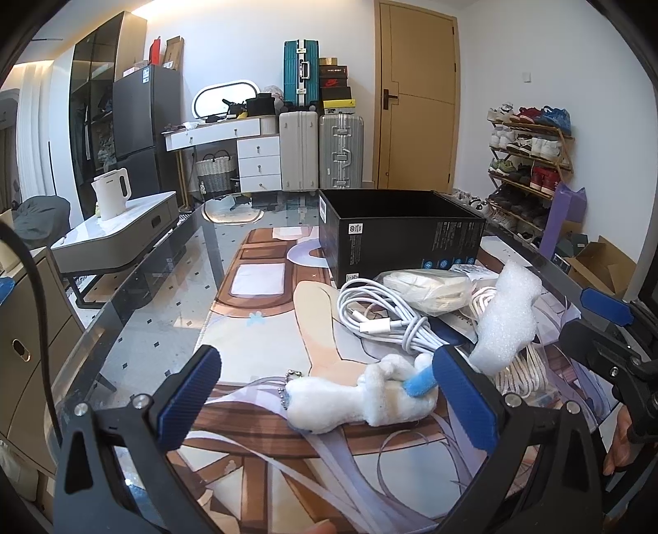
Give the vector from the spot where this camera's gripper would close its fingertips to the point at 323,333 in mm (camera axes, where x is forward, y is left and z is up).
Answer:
(71, 3, -14)

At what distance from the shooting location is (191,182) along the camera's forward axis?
2063 mm

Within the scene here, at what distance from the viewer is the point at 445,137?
7.097ft

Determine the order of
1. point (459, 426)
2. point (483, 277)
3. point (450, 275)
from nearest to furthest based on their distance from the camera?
1. point (459, 426)
2. point (450, 275)
3. point (483, 277)

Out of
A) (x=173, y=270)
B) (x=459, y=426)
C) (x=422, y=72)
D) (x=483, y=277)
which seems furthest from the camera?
(x=422, y=72)

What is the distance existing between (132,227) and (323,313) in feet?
3.233

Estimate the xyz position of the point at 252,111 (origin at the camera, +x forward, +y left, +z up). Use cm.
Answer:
(161.7, 58.9, 125.7)

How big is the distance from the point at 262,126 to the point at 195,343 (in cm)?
193.4

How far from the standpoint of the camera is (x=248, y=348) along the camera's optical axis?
18.4 centimetres

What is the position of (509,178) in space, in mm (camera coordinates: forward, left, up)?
(1329, -1260, 657)

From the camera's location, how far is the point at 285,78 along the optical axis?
1476 mm

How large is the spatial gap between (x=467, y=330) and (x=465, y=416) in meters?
0.127

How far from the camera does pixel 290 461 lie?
11.0cm

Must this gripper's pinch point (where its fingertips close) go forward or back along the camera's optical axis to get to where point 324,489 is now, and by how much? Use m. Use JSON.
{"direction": "back", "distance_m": 0.034}

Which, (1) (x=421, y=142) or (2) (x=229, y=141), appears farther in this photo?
(1) (x=421, y=142)

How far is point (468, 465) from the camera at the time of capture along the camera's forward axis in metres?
0.098

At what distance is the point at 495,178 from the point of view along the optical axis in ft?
5.002

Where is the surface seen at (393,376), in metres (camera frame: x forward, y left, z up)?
(0.133, -0.038, -0.060)

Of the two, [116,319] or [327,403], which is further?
[116,319]

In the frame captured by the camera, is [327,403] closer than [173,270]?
Yes

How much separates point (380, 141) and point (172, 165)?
6.493 feet

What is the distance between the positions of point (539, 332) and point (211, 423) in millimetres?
298

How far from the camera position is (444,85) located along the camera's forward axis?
1.841 m

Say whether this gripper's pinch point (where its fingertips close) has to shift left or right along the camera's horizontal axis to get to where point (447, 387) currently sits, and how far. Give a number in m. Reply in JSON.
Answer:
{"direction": "right", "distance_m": 0.052}

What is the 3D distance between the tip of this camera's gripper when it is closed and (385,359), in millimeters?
38

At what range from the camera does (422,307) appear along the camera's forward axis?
16.9 centimetres

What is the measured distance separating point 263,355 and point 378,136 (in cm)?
247.9
